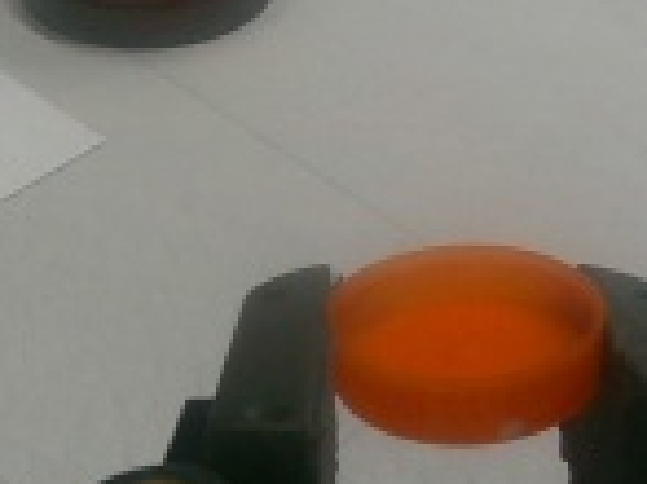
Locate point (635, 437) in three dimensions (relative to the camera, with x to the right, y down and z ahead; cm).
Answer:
(2.6, 1.6, 7.8)

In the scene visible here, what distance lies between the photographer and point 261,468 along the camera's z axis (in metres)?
0.069

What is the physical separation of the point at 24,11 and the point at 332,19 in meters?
0.081

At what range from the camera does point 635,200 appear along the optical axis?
20.8 centimetres

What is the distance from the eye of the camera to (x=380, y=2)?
0.264 meters

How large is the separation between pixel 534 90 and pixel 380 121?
0.135 feet

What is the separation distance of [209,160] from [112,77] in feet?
0.132

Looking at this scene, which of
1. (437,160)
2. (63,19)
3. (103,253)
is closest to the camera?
(103,253)

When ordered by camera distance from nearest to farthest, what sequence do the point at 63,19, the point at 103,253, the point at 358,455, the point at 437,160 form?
the point at 358,455 → the point at 103,253 → the point at 437,160 → the point at 63,19

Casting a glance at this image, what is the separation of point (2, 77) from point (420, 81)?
3.98 inches

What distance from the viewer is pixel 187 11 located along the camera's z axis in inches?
9.46

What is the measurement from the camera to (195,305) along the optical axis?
0.603 ft

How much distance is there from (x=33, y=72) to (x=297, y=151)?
71 mm

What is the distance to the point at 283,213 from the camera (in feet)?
0.665

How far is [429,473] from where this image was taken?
0.157 meters

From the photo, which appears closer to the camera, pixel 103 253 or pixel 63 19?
pixel 103 253

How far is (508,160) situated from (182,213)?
7.4cm

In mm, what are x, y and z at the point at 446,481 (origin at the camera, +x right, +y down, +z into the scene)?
(21, 40, 156)

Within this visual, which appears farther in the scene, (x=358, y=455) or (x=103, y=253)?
(x=103, y=253)

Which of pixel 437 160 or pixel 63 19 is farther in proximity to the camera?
pixel 63 19

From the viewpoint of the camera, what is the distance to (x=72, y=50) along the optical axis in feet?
0.802

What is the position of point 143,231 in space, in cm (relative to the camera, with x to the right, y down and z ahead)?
(-3.6, -0.2, 19.8)

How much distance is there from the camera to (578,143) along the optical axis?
0.222 metres
